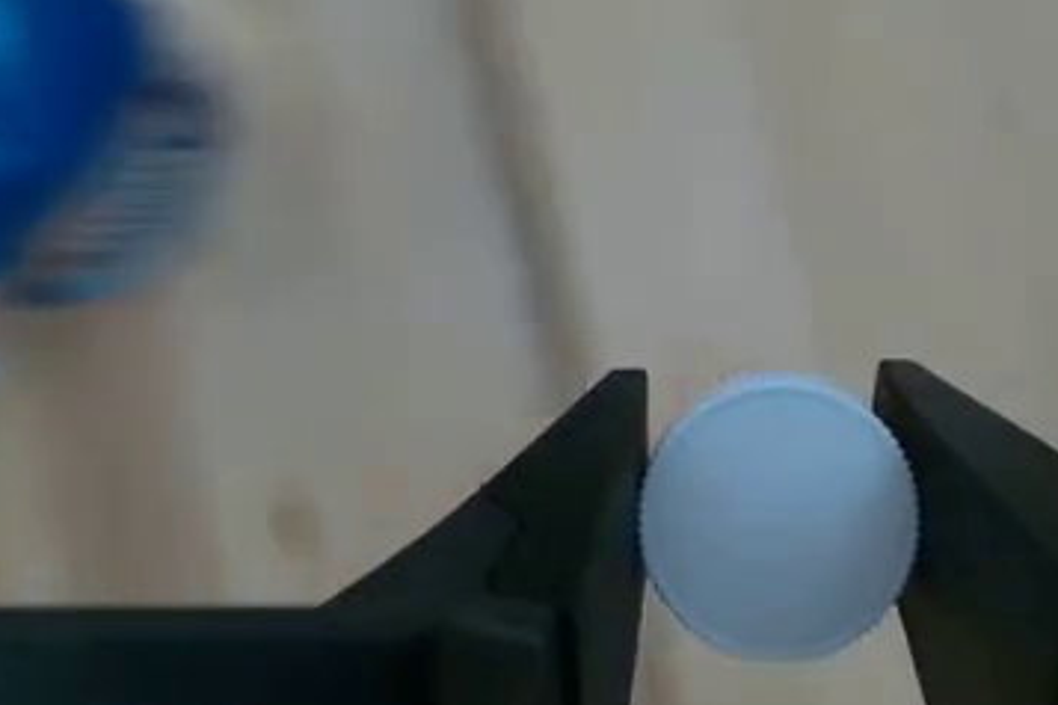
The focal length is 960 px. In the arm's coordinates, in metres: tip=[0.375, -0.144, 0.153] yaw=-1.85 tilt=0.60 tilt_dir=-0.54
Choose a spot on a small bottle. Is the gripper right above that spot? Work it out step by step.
Small bottle: at (774, 513)
Going straight down, the gripper lands at: (744, 408)
Error right in the image ≈ -0.002 m
Error up in the image ≈ -0.010 m
Image right, in the arm's axes = (cos(yaw), sin(yaw)) = (cos(-1.85), sin(-1.85)) = (-0.276, -0.961)
Image up, in the arm's axes = (-sin(yaw), cos(yaw)) = (0.961, -0.276)
Move = error right * image right + error up * image up = -0.002 * (-0.276, -0.961) + (-0.010) * (0.961, -0.276) = (-0.009, 0.005) m
New position = tip + move = (0.375, -0.144) + (-0.009, 0.005) = (0.366, -0.139) m
Distance to move = sqrt((-0.009)^2 + 0.005^2) = 0.010 m
Lined up (within 0.02 m)? 0.010 < 0.02, so yes
